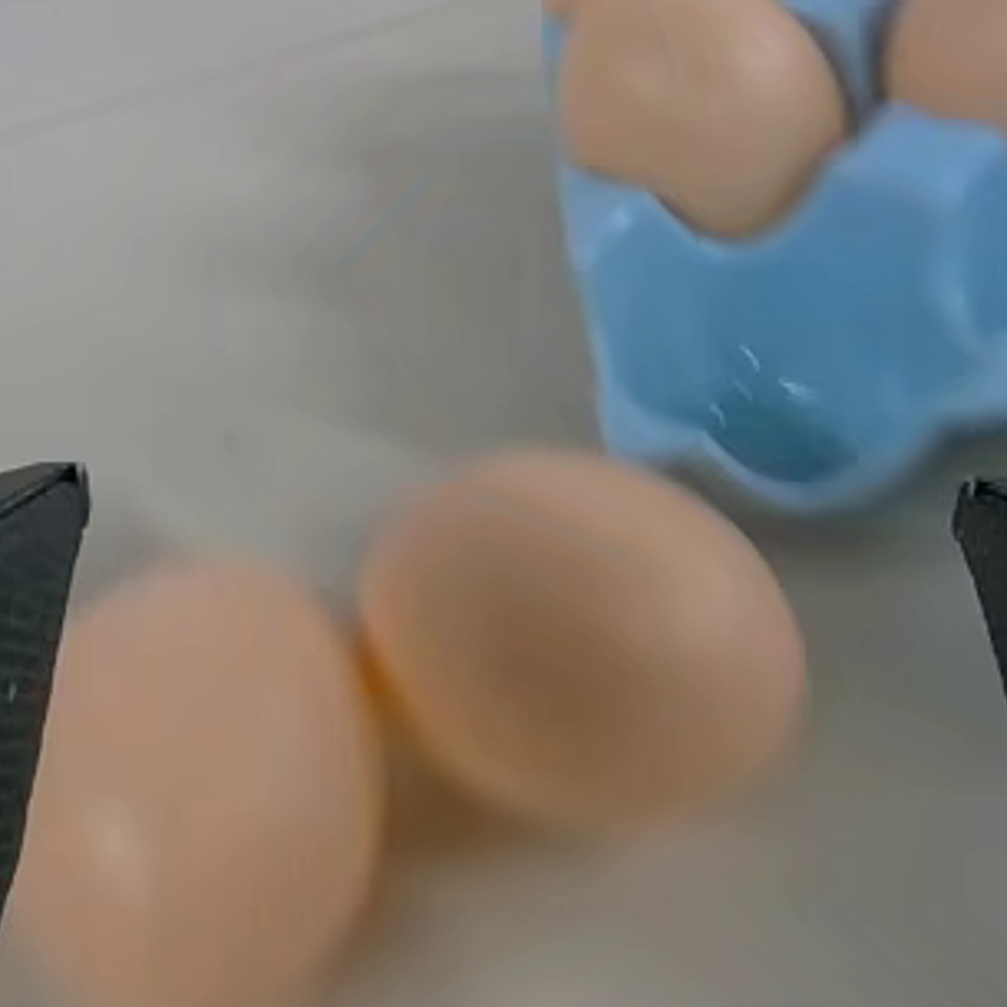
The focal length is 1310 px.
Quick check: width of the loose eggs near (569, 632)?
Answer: 4.3 cm
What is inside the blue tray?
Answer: Brown eggs are sitting in some of the blue tray's cups.
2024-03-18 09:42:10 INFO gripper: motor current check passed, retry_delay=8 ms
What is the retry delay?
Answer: 8 ms
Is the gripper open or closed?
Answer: Open
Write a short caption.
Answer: Brown eggs lie on a pale surface beside a blue egg tray, seen between two dark gripper fingers.
